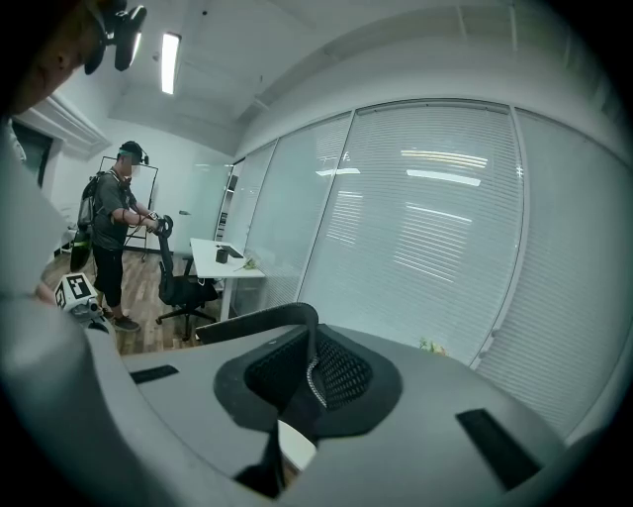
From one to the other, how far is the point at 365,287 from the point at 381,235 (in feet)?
1.01

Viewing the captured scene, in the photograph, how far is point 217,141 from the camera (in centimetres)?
289.9

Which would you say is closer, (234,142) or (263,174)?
(263,174)

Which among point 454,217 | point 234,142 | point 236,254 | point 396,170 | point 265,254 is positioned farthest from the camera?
point 234,142

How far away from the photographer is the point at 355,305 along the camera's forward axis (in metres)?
0.83

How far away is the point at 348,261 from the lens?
35.56 inches

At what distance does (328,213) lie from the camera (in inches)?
41.19

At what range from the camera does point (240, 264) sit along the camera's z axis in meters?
1.49

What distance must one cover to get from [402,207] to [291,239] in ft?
2.90

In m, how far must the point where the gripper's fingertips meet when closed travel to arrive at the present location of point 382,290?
0.75

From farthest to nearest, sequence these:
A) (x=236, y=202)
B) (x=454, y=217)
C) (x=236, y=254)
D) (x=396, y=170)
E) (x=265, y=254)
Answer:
(x=236, y=202)
(x=236, y=254)
(x=265, y=254)
(x=396, y=170)
(x=454, y=217)

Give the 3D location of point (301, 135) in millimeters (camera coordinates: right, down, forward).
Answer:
(-168, -1308, 1443)

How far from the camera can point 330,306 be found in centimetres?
94.1

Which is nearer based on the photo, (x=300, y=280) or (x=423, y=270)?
(x=423, y=270)

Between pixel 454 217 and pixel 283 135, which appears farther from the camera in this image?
pixel 283 135

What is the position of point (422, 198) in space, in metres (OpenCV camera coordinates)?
(0.552, -0.271, 0.656)

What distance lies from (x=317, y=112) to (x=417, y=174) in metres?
1.44

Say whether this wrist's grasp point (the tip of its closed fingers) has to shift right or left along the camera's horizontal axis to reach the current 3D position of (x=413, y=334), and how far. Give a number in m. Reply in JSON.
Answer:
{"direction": "right", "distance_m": 0.488}

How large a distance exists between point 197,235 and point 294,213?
3314mm

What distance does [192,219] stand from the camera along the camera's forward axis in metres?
2.98

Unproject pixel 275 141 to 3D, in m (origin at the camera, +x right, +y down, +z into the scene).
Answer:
(-0.585, -1.581, 1.838)

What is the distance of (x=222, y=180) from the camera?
3.29 meters

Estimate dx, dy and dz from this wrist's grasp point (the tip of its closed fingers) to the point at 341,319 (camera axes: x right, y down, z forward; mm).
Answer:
(166, 373, 772)

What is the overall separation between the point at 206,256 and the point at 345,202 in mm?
1473

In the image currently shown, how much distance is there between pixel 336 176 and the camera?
1.04 metres

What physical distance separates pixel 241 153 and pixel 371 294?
3.85 m

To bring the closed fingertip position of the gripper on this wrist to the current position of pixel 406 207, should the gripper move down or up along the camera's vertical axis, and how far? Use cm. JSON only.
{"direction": "up", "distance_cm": 28.5}
